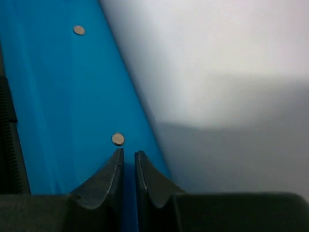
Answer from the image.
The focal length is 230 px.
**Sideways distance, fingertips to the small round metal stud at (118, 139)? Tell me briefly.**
Around 0.7 cm left.

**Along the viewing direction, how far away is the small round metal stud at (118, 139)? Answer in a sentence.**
It's about 14.4 cm away.

